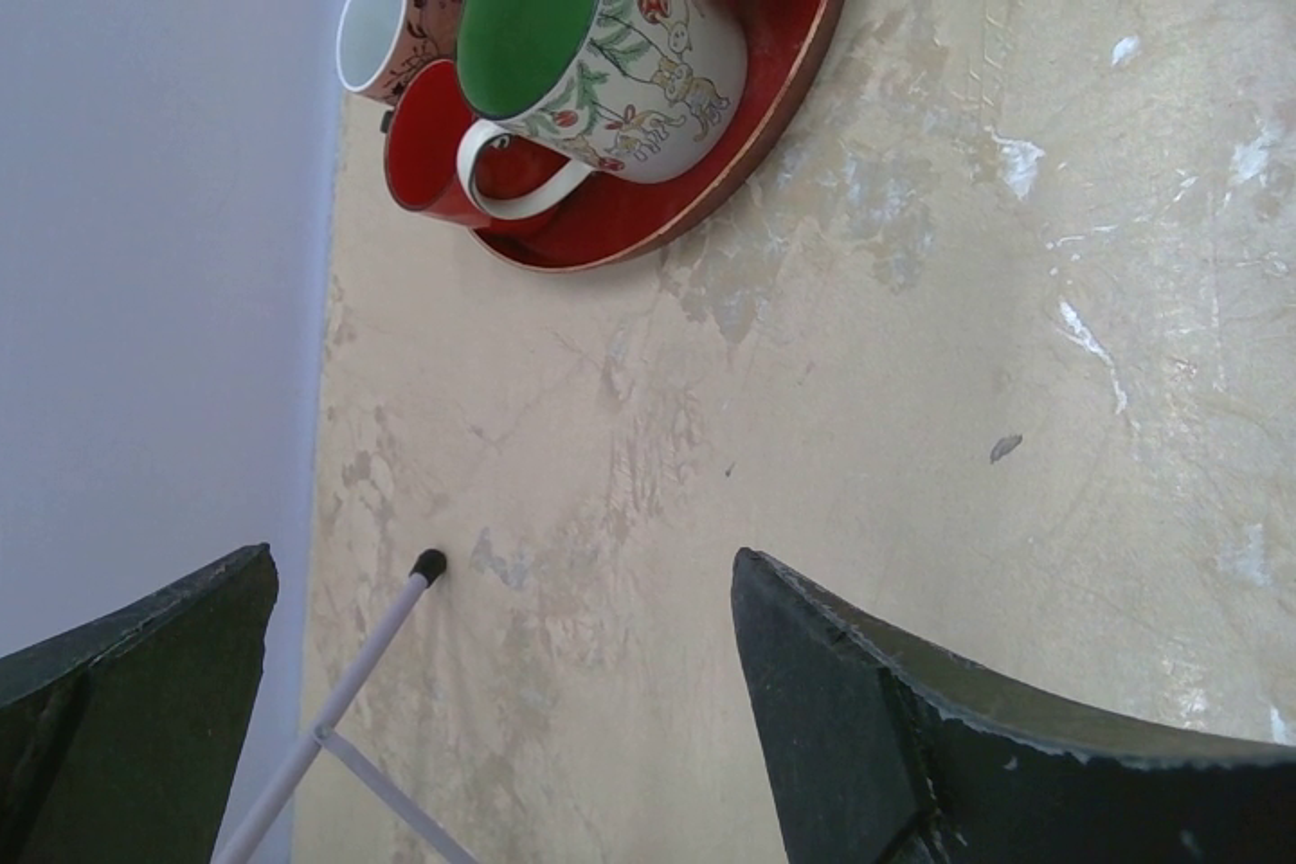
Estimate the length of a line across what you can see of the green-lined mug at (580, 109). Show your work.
True size ≈ 13.1 cm
Edge pixels: (474, 109), (735, 109)
Size in the image = 735 − 474 = 261 px
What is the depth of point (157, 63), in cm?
63.8
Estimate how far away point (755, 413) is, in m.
0.380
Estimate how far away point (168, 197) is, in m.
0.648
